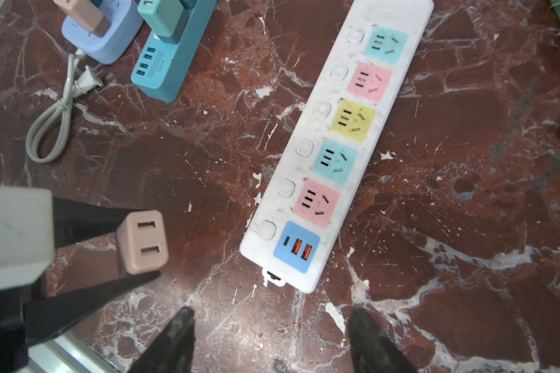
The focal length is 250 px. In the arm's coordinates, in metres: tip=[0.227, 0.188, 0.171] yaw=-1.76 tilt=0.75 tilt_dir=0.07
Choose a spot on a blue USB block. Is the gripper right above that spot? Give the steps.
Blue USB block: pixel (296, 246)
Going straight down, the gripper lands at: (299, 276)
Gap right in the image ≈ -0.002 m
Gap up in the image ≈ 0.025 m
Image right, in the arm's axes = (cos(yaw), sin(yaw)) = (cos(-1.76), sin(-1.76)) = (-0.188, -0.982)
Image up, in the arm's axes = (-sin(yaw), cos(yaw)) = (0.982, -0.188)
Move = gap right · image right + gap up · image up = -0.002 · (-0.188, -0.982) + 0.025 · (0.982, -0.188) = (0.025, -0.003) m
New position = tip + move = (0.227, 0.188) + (0.025, -0.003) = (0.252, 0.185) m
Distance to move = √(0.025² + (-0.003)²) = 0.025 m
Lined up (within 0.02 m)? 0.025 ≥ 0.02, so no
